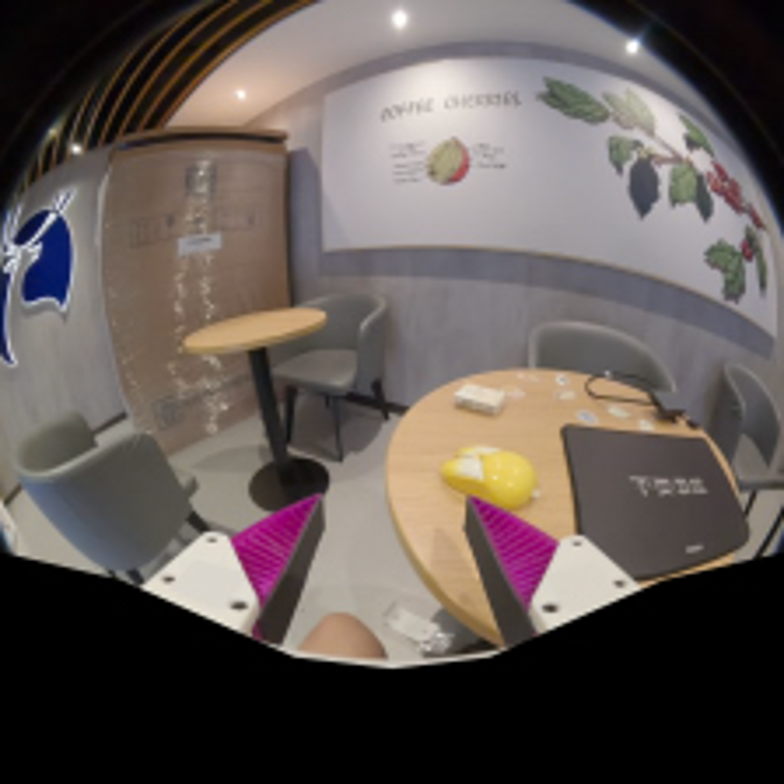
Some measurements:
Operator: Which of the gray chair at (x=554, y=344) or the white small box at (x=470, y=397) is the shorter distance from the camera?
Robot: the white small box
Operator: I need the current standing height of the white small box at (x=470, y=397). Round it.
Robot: about 2 centimeters
